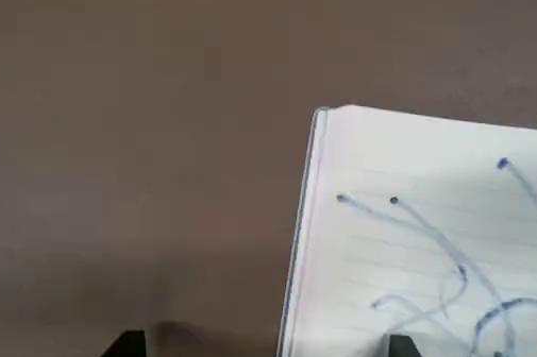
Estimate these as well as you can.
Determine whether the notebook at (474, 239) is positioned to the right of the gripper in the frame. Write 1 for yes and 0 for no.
1

